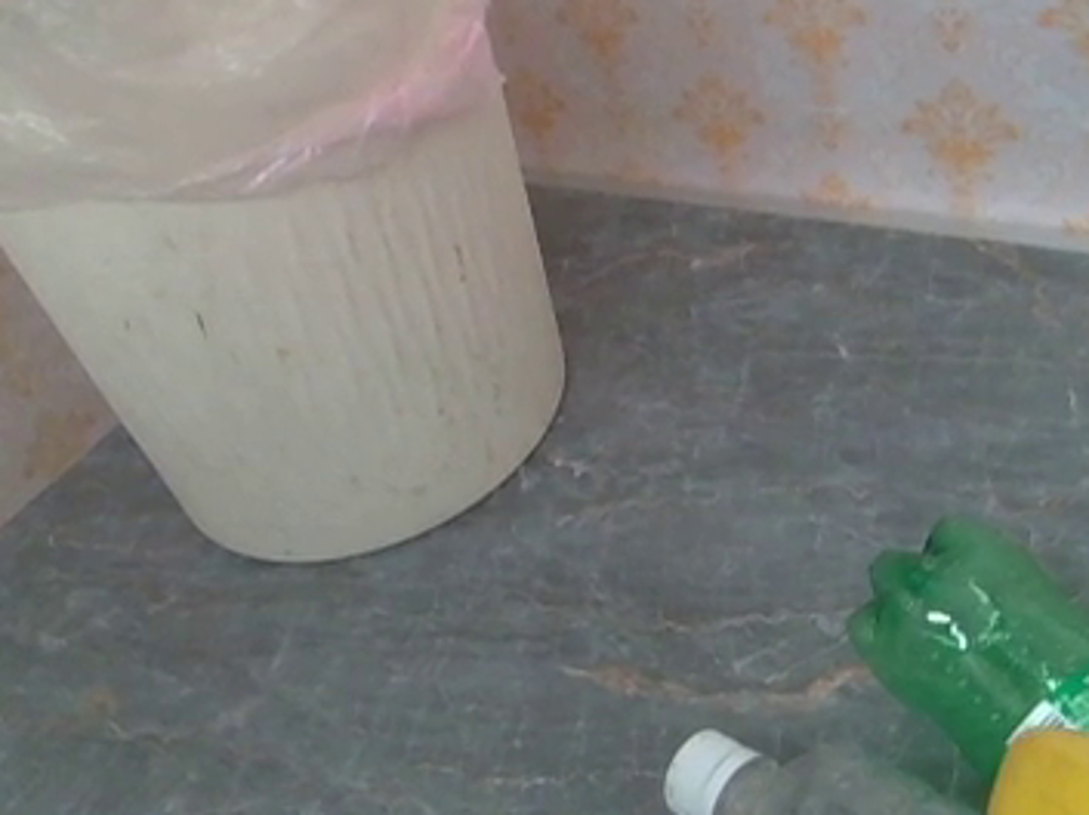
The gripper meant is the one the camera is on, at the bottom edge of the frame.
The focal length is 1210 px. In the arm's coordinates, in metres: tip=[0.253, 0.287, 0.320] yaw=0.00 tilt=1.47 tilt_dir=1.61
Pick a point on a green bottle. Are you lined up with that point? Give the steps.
Green bottle: at (1016, 649)
Where the gripper would land if lowered vertically: below the image
Offset right in the image ≈ 0.113 m
Offset up in the image ≈ 0.189 m
Image right, in the arm's axes = (cos(yaw), sin(yaw)) = (cos(0.00), sin(0.00)) = (1.000, 0.000)
Image up, in the arm's axes = (-sin(yaw), cos(yaw)) = (0.000, 1.000)
Move = offset right × image right + offset up × image up = 0.113 × (1.000, 0.000) + 0.189 × (0.000, 1.000) = (0.113, 0.189) m
Target = tip + move = (0.253, 0.287) + (0.113, 0.189) = (0.366, 0.476) m
Length of the move = √(0.113² + 0.189²) = 0.220 m
Lined up (within 0.02 m)? 0.220 ≥ 0.02, so no
